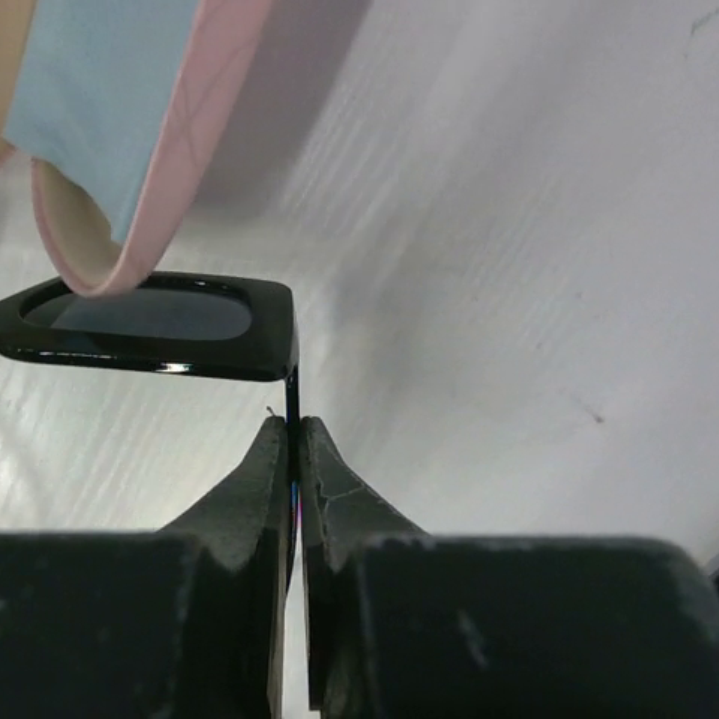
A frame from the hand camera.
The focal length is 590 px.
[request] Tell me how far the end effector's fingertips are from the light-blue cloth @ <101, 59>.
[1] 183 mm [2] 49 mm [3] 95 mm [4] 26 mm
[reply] [3] 95 mm
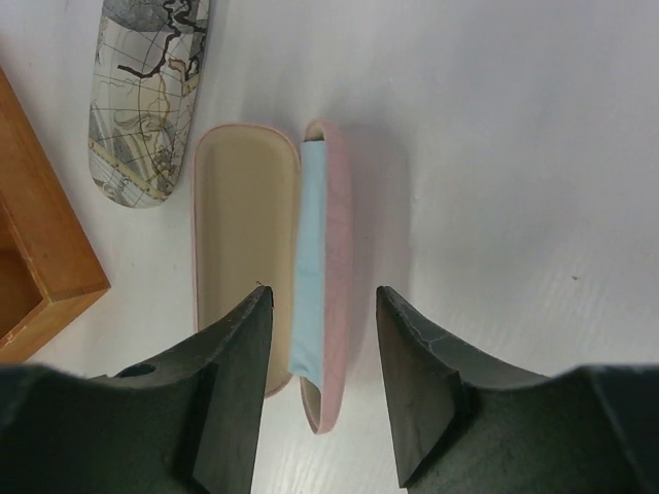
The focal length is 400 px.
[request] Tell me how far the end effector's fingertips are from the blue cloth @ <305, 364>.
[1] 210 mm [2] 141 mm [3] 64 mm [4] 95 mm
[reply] [4] 95 mm
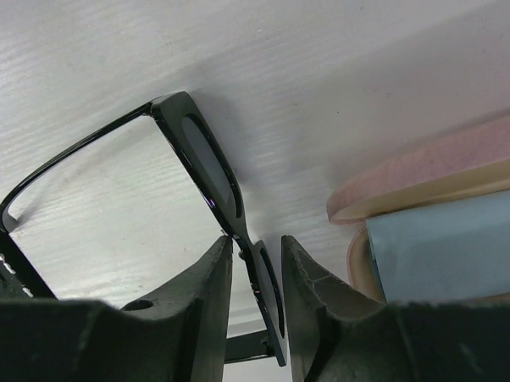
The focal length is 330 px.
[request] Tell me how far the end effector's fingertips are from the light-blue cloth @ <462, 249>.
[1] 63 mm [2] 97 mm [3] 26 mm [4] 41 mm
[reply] [2] 97 mm
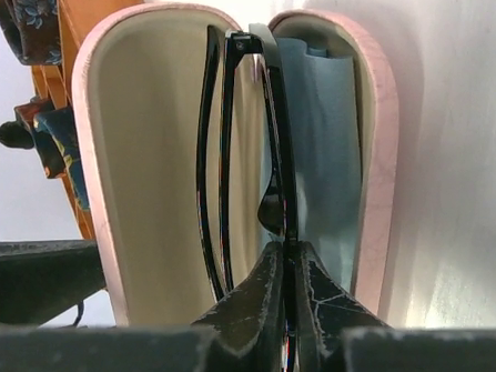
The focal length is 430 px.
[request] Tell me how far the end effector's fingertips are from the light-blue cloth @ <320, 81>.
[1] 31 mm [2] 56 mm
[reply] [2] 56 mm
